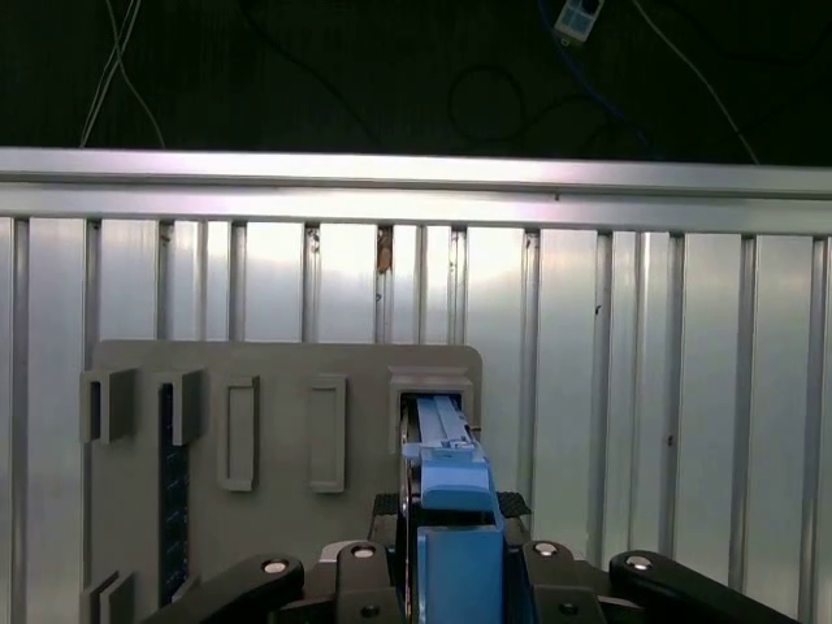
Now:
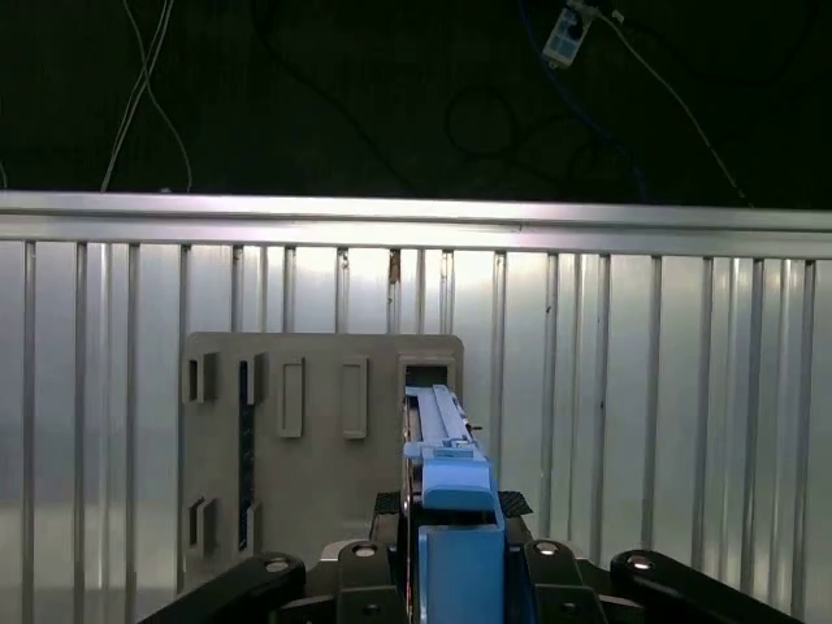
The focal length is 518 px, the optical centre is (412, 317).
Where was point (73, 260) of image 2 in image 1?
out of view
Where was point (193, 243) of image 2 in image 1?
[103, 218]
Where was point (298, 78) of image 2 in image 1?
[285, 56]
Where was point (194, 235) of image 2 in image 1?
[104, 207]
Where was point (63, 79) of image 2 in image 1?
[25, 57]
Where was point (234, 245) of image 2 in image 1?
[161, 219]
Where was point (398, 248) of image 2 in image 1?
[390, 225]
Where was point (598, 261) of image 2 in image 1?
[667, 243]
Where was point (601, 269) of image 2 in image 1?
[670, 253]
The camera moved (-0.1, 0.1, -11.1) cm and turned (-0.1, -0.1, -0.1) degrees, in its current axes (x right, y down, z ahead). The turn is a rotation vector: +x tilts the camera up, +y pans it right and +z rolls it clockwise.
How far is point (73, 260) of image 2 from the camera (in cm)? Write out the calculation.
Match in image 1: out of view, so can't triangulate
Depth ≈ 38.9 cm
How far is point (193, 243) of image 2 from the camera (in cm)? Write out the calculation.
Match in image 1: (103, 218)
Lens distortion: small
Without the rotation = (103, 218) rotated by (0.1, 0.1, 0.1) degrees = (104, 217)
Shift in x = 104 - 193 = -89 px
Pixels from centre = 104 - 412 = -308 px
Depth = (focal length * move right - pixels from centre * move ahead) / shift = (518 * (-0.1) - (-308) * (-11.1)) / (-89) = (-51.8 - 3418.8) / (-89) = -3470.6 / (-89) = 39.0 cm
